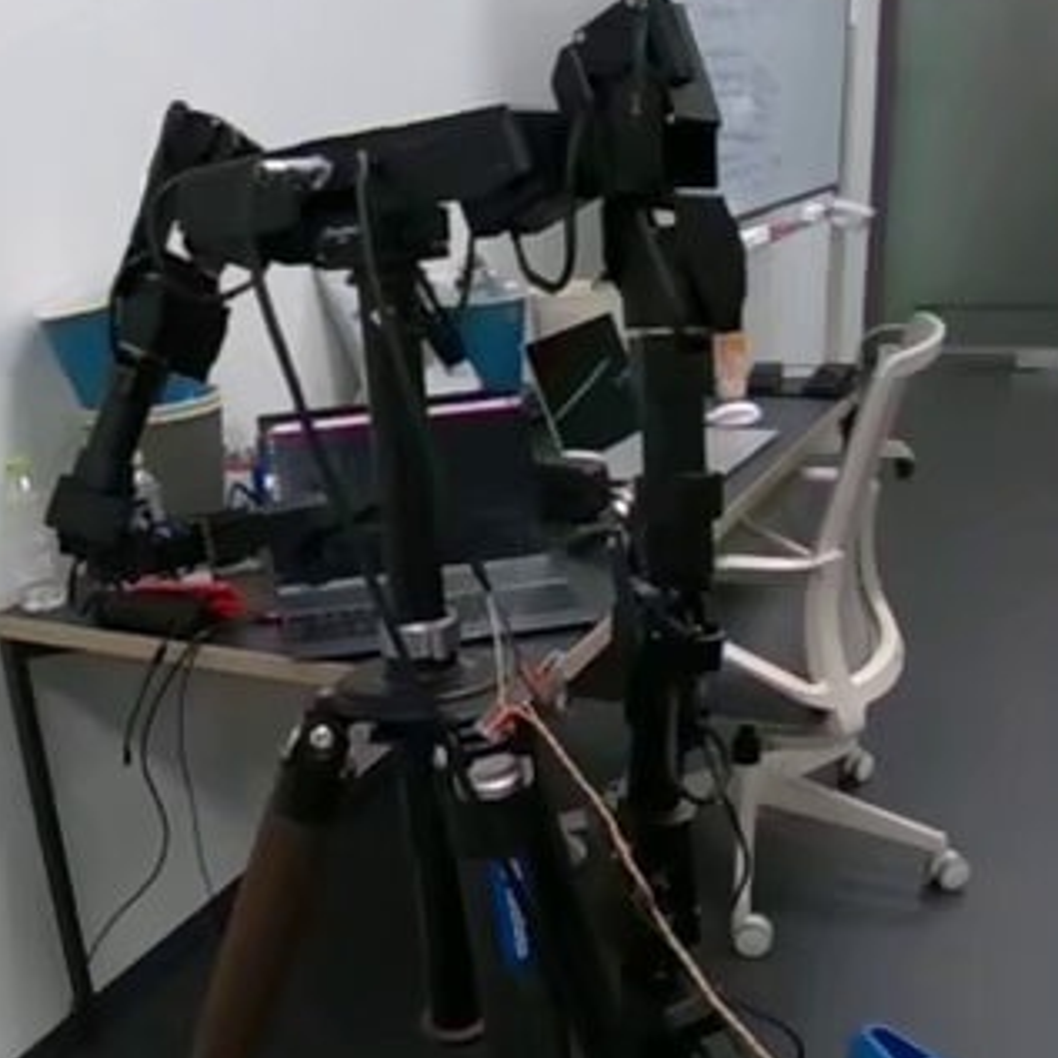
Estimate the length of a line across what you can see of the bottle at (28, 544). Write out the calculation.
Physical span ≈ 21.1 cm
Endpoints: (16, 458), (39, 613)
Apparent span = √((39 − 16)² + (613 − 458)²) = 157 px
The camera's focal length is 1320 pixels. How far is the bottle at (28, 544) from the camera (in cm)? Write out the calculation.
Depth = focal length × physical span ÷ apparent span = 1320 × 21.1 ÷ 157 = 177.4 cm
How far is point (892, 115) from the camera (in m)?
5.76
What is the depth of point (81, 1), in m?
1.74
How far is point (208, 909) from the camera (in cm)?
229.8
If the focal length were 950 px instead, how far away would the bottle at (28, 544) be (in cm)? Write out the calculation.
Depth = focal length × physical span ÷ apparent span = 950 × 21.1 ÷ 157 = 127.7 cm
